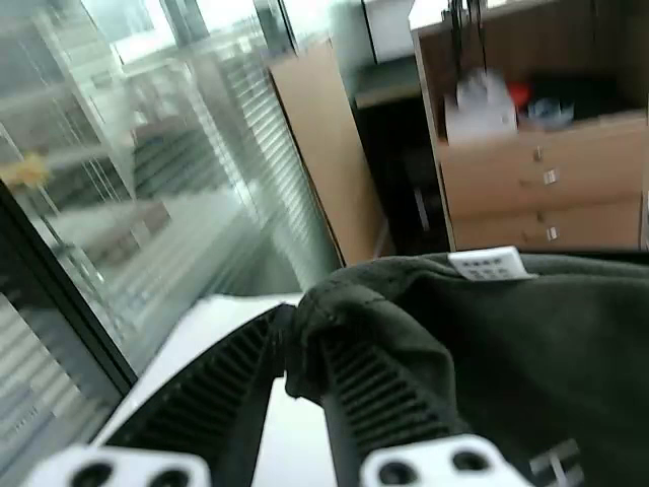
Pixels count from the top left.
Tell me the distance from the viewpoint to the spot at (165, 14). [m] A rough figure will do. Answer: About 0.91 meters
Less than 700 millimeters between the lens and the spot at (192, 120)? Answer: Nope
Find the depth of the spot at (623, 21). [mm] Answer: About 1445 millimeters
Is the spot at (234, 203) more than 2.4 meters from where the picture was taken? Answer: Nope
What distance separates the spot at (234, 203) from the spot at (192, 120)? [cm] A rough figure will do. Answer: About 21 centimeters
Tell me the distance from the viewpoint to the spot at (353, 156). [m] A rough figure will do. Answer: About 1.79 meters
